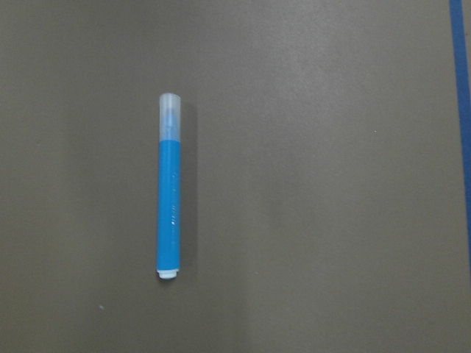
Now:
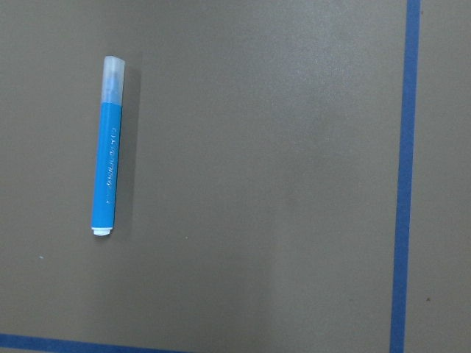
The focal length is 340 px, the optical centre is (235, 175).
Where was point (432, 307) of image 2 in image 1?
out of view
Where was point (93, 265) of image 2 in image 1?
[159, 312]
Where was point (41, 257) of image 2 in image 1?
[102, 308]
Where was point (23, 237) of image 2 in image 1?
[81, 288]
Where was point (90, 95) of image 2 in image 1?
[146, 133]
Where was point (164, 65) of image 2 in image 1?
[219, 99]
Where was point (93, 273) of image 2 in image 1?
[161, 320]
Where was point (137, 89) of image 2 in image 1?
[193, 125]
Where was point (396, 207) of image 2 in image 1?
out of view
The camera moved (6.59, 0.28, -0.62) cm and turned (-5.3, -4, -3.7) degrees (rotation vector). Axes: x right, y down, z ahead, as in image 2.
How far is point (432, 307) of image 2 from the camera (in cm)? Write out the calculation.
Match in image 1: out of view, so can't triangulate
Depth ≈ 24.4 cm
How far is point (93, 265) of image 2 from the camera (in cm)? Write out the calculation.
Match in image 1: (159, 312)
Lens distortion: small
With the camera's turn undone = (159, 312) rotated by (5.3, 4, 3.7) degrees = (178, 271)
Disparity in x = 178 − 93 = 85 px
Pixels from centre = 178 − 235 = -57 px
Depth = (focal length × move right − pixels from centre × move ahead) ÷ disparity = (340 × 6.59 − (-57) × (-0.62)) ÷ 85 = (2240.6 − 35.34) ÷ 85 = 2205.26 ÷ 85 = 25.9 cm
